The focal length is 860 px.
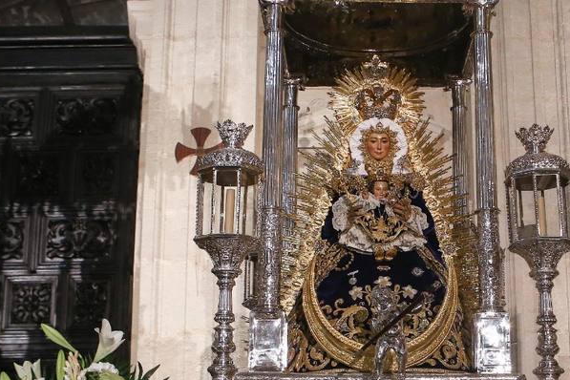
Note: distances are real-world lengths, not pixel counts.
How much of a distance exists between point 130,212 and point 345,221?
8.60 ft

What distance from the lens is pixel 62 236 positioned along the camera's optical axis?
5924 mm

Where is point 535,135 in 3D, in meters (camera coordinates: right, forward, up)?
(0.98, 3.33, 0.22)

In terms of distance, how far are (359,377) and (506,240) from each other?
2.05 meters

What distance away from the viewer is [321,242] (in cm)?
358

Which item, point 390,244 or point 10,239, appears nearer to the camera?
point 390,244

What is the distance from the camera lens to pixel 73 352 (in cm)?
218

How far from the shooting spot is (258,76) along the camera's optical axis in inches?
203

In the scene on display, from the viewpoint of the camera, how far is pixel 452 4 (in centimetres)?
366

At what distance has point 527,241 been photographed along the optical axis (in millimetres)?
3082

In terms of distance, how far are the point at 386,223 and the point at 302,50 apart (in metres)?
0.99

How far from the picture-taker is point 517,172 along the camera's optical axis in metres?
3.22

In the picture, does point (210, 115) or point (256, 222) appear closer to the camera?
point (256, 222)

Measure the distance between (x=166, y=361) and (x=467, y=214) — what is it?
1880 millimetres

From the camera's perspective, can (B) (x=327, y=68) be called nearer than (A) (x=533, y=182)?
No

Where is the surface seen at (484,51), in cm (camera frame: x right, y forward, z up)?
(83, 357, 57)

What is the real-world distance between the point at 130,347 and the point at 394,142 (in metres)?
2.51

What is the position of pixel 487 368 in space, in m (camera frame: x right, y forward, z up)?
(0.76, 3.15, -0.67)

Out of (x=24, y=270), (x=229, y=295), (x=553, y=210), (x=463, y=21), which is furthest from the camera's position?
(x=24, y=270)

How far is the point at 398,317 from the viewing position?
9.69 ft

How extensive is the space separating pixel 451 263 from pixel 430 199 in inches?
12.1

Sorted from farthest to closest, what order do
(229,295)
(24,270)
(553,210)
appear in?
(24,270) > (553,210) > (229,295)

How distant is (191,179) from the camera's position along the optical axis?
4873 millimetres
